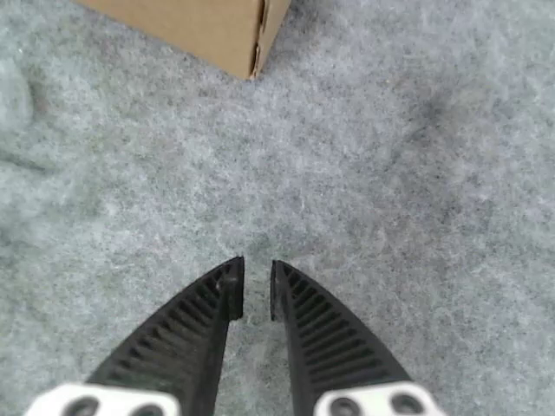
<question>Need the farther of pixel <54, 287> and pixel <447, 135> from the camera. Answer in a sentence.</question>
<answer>I think pixel <447, 135>.</answer>
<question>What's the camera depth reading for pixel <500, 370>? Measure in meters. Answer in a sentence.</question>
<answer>Its depth is about 0.16 meters.</answer>
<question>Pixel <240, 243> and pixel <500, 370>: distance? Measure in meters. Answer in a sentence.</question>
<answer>That's roughly 0.12 meters.</answer>
